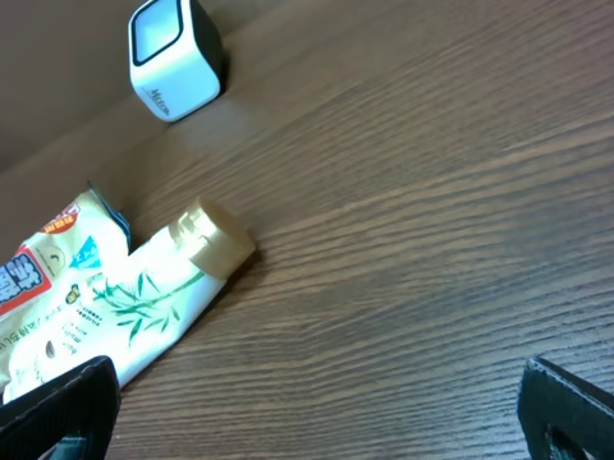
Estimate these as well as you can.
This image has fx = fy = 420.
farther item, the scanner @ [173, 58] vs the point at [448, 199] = the scanner @ [173, 58]
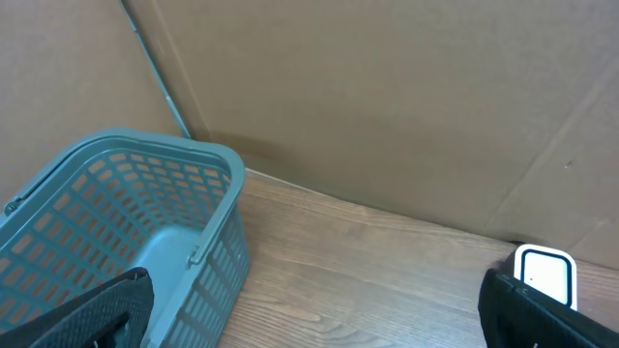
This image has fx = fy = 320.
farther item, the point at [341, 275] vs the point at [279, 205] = the point at [279, 205]
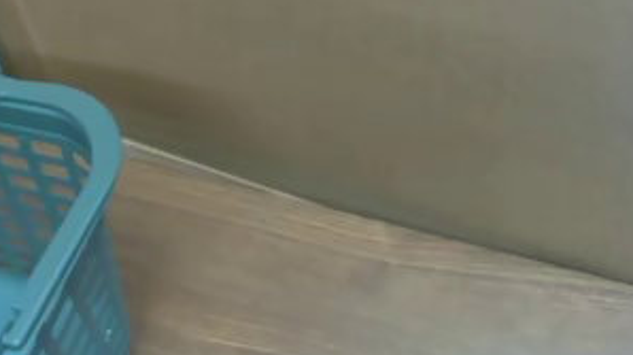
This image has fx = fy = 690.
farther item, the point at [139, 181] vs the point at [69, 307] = the point at [139, 181]
